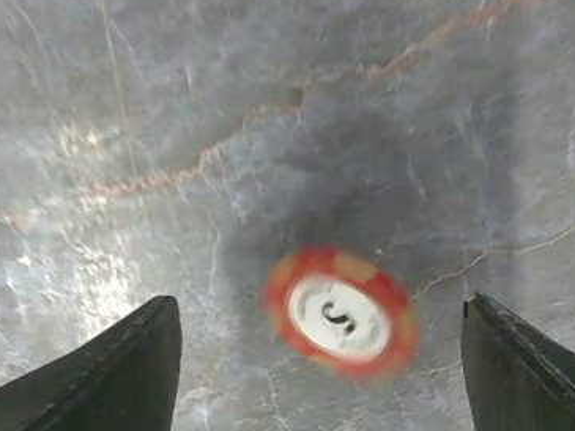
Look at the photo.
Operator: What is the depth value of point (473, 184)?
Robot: 168 millimetres
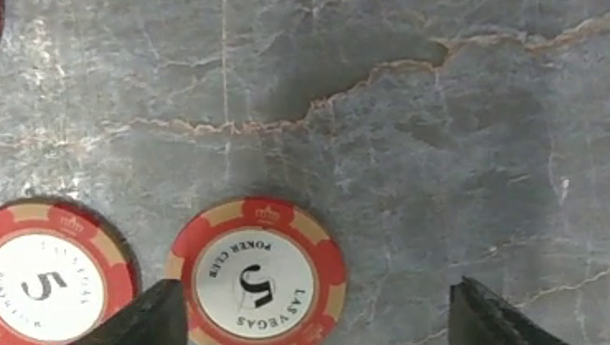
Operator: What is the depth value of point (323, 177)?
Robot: 152 millimetres
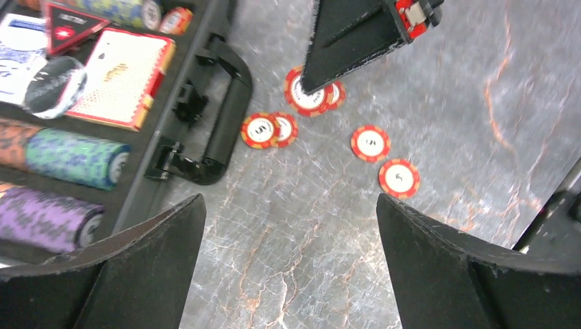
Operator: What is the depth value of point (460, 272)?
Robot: 76 millimetres
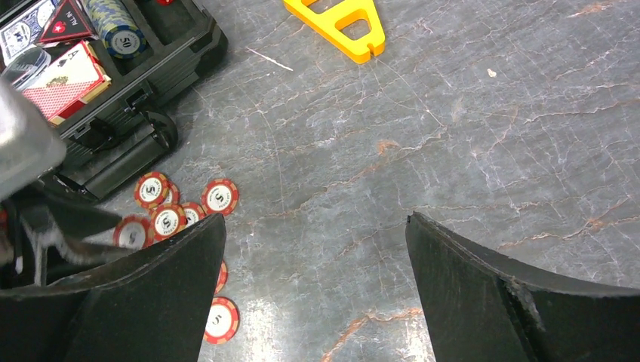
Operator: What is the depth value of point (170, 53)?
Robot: 318 millimetres
